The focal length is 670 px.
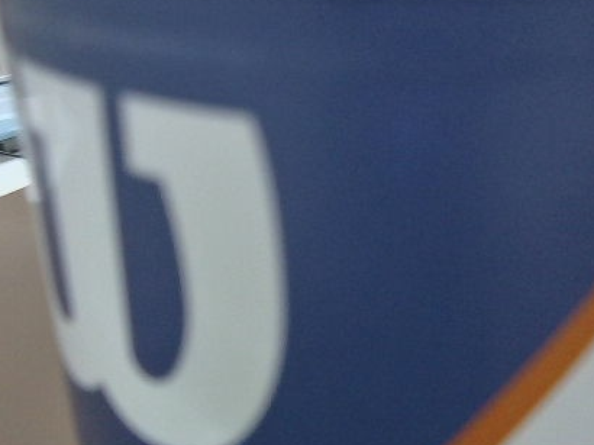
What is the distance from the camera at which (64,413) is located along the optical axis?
0.312 metres

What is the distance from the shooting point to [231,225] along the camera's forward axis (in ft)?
0.553

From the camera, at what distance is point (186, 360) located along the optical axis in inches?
7.07

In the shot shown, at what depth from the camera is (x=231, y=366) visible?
17.1cm

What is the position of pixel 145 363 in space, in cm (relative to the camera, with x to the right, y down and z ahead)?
(-4.3, 4.0, 19.0)

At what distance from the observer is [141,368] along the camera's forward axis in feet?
0.631

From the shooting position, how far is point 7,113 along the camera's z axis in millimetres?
853

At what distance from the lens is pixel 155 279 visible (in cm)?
18.4

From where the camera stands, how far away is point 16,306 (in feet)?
1.265

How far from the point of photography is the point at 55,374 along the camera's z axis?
335 mm

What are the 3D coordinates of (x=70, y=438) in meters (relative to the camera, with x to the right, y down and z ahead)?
(-0.102, 0.097, 0.299)

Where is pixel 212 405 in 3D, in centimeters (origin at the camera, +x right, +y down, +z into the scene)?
(-2.2, 4.8, 17.5)
